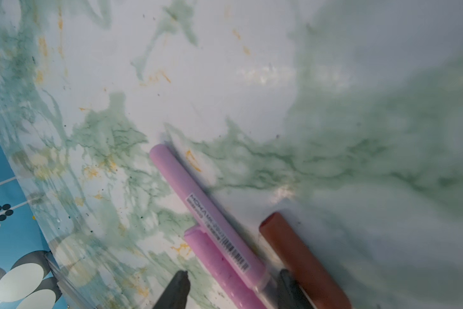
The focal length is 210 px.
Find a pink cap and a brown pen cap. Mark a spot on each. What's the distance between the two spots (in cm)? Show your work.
Pink cap: pixel (242, 296), depth ≈ 10.8 cm
Brown pen cap: pixel (329, 298), depth ≈ 8.2 cm
Gap in the image plane ≈ 3.5 cm
Depth gap = 10.8 − 8.2 = 2.6 cm
Distance = √(gap in the image plane² + depth gap²) = √(3.5² + 2.6²) = 4.4 cm
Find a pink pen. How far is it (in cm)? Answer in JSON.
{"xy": [246, 264], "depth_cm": 9.9}
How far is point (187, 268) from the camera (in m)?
0.15
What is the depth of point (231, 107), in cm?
8.4
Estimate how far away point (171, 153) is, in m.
0.11
